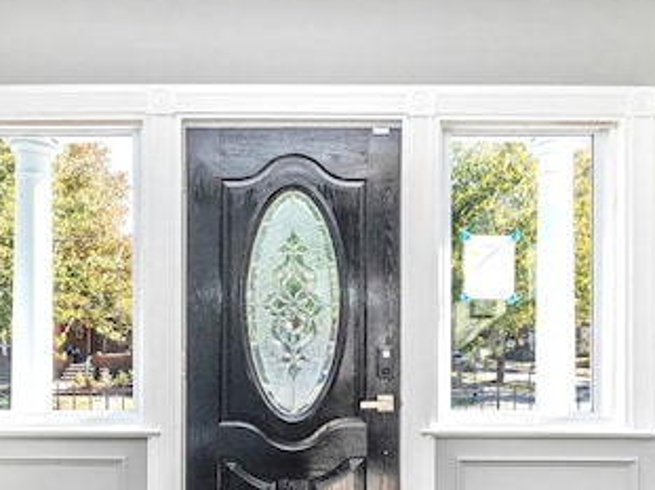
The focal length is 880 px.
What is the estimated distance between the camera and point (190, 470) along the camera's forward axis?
145 inches

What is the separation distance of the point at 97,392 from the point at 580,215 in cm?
227

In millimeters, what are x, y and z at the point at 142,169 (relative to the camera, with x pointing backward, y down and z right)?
(-3783, -319, -792)

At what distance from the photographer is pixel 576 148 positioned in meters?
3.94

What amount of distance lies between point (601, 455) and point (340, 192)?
158 centimetres

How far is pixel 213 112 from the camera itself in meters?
3.75

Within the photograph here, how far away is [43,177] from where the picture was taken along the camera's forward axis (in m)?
3.89

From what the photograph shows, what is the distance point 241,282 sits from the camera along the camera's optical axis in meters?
3.79

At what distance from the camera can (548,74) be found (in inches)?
151

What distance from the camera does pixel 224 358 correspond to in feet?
12.3

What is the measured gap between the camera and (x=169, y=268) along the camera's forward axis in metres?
3.70

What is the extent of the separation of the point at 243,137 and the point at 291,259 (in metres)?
0.56

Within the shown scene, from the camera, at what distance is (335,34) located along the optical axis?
3.82m

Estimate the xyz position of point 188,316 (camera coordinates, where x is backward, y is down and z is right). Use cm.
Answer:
(-375, 31, -60)

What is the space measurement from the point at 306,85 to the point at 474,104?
71 centimetres

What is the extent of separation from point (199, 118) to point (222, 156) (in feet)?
0.60

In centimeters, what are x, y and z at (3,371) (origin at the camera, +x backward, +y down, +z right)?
(-383, 56, -143)

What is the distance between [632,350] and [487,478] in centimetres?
82
